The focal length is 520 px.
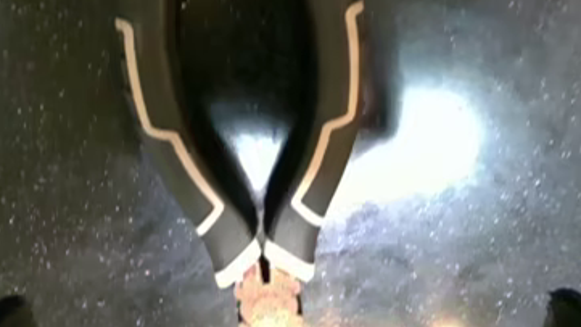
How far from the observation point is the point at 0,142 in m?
0.135

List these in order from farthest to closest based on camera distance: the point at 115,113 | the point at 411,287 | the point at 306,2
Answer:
the point at 411,287, the point at 115,113, the point at 306,2

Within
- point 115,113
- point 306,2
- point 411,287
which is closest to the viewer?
point 306,2

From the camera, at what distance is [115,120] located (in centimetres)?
13.4

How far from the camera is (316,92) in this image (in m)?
0.122

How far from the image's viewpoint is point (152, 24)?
0.111 m

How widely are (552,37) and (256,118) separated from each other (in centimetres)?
7.9

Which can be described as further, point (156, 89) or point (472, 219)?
point (472, 219)

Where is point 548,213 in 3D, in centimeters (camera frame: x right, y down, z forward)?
(7.5, 1.4, 15.5)

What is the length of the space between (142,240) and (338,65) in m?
0.076

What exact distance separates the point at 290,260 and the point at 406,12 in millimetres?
70

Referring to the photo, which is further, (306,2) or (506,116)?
(506,116)

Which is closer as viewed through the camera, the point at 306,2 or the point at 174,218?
the point at 306,2

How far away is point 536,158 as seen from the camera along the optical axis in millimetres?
148

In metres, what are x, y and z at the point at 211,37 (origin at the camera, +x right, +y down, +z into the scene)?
(-0.020, -0.031, 0.128)

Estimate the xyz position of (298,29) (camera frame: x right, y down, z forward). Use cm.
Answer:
(0.2, -3.3, 12.9)

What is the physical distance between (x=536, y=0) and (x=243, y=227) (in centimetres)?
9.3

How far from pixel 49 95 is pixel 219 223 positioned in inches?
2.14

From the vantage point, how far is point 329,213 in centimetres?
15.0

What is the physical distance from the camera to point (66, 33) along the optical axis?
0.125m

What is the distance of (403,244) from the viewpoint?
15.5cm

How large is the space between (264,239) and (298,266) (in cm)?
1.1

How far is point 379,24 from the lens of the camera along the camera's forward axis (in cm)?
13.0
